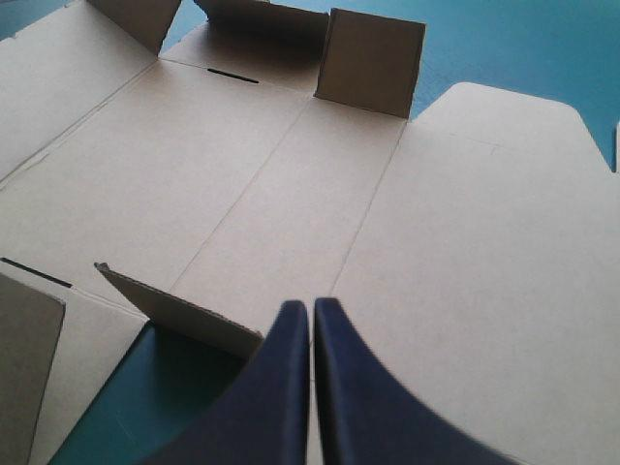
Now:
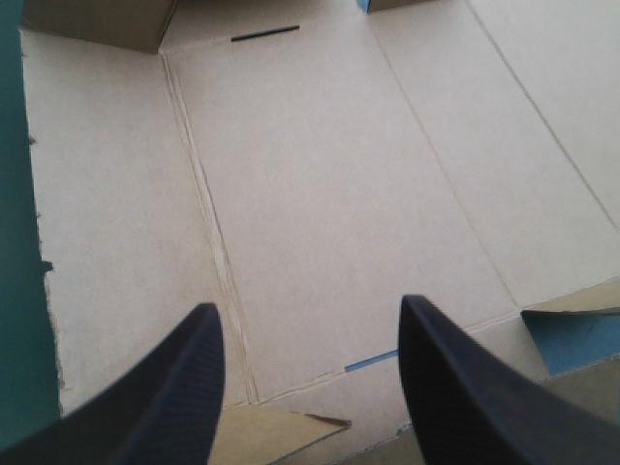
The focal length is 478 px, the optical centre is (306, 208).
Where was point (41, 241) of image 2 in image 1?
out of view
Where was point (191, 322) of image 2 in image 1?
on the gripper
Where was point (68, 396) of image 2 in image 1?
out of view
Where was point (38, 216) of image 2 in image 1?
out of view
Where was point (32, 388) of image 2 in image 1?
out of view
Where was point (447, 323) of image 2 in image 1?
on the gripper
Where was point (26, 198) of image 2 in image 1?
out of view
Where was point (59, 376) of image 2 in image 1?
out of view
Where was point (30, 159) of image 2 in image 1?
out of view
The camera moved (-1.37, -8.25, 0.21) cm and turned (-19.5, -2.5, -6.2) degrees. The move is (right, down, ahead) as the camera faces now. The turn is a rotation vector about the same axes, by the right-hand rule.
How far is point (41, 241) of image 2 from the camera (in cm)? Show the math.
In image 1: out of view, so can't triangulate
Estimated depth ≈ 31.2 cm
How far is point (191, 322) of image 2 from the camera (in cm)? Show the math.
In image 1: it moves with the camera, so can't triangulate
Estimated depth ≈ 10.4 cm
